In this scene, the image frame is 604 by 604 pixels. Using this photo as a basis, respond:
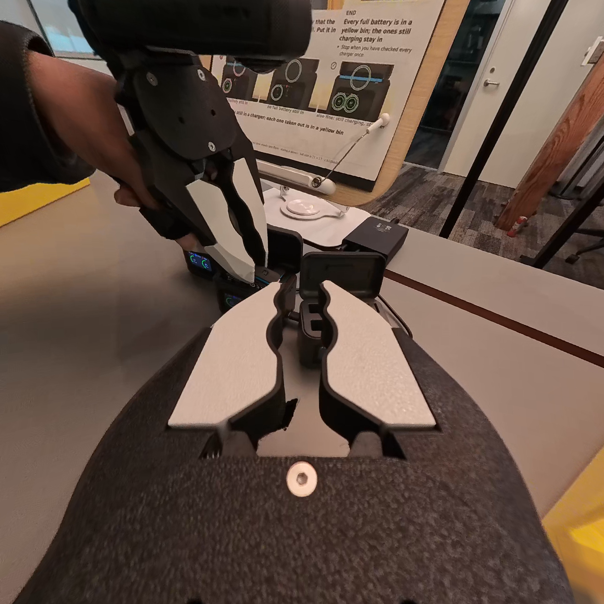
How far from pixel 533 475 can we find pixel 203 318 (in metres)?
0.307

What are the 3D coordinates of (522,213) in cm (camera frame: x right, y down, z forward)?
(175.4, -70.1, 201.4)

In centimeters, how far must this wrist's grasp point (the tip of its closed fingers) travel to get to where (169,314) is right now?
19.4

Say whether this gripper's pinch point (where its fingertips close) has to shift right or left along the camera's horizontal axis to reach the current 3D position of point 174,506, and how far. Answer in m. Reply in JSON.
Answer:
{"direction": "left", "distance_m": 0.023}

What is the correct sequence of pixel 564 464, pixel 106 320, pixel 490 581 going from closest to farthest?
pixel 490 581, pixel 564 464, pixel 106 320

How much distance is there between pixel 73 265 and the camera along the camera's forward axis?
1.052 feet

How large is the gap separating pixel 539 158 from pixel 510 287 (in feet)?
7.461

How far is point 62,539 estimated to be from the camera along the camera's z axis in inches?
1.77

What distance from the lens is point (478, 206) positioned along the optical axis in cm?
251.3

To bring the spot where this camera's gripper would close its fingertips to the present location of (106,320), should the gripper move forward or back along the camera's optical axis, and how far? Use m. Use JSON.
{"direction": "forward", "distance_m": 0.117}

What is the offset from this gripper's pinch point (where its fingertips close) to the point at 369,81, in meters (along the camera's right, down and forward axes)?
(0.070, -0.220, 0.120)

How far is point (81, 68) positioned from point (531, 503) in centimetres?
28.1

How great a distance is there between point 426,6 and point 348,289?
0.874ft

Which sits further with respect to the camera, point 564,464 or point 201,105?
point 564,464

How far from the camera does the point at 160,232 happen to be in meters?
0.179

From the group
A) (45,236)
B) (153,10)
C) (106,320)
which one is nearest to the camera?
(153,10)

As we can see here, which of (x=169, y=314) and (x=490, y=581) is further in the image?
(x=169, y=314)

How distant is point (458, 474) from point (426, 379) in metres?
0.025

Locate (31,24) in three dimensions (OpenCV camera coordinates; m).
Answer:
(-2.614, -2.681, 2.450)

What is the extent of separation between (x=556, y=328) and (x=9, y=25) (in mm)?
524

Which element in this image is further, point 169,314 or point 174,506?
point 169,314

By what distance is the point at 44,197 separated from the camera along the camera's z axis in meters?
0.424

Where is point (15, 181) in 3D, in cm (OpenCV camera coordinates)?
(-20.6, -8.7, 18.2)

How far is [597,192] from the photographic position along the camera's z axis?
123.1cm

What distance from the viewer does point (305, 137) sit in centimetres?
30.3

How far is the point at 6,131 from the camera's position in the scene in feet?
0.505

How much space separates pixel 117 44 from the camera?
0.127 metres
